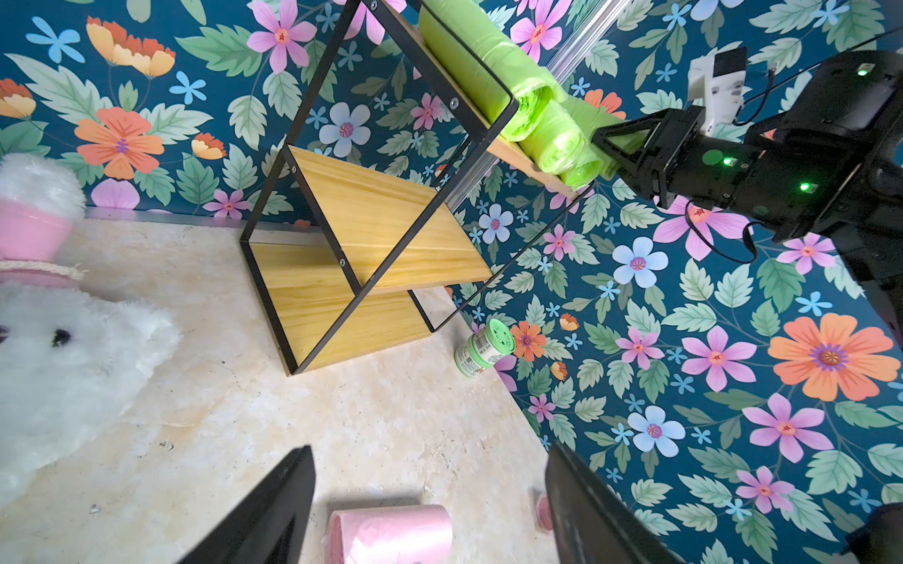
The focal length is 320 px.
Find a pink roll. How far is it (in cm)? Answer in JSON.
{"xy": [384, 535], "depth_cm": 31.6}
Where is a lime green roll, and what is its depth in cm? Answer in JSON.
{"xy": [553, 145], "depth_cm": 28.2}
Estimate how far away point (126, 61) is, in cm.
31.2
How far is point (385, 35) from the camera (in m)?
0.434
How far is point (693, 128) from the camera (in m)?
0.294
